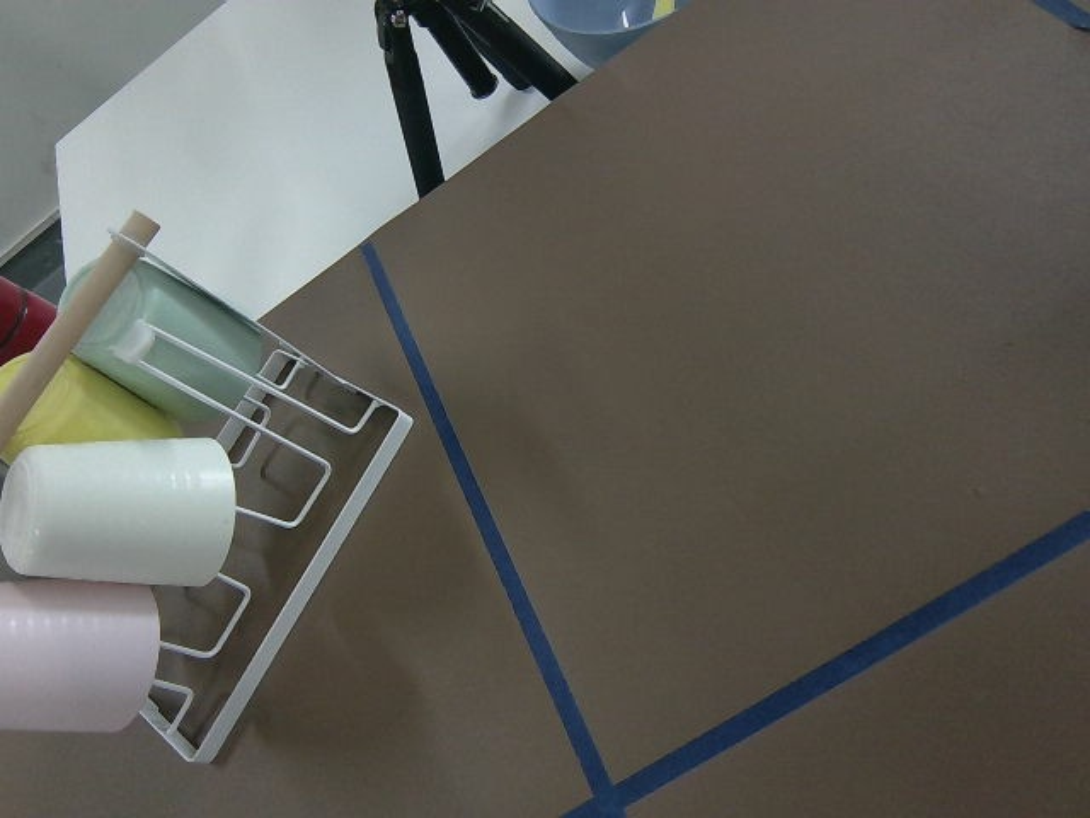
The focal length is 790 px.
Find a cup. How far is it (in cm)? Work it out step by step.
Position in the image: (123, 510)
Opposite edges: (117, 442), (117, 581)
Span in the image = 581 - 442 = 139 px
Physical span ~ 6.5 cm
Depth = focal length * physical span / span in the image = 790 * 6.5 / 139 = 36.9 cm
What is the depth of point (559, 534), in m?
0.407
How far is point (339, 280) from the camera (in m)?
0.554
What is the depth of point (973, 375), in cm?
35.3
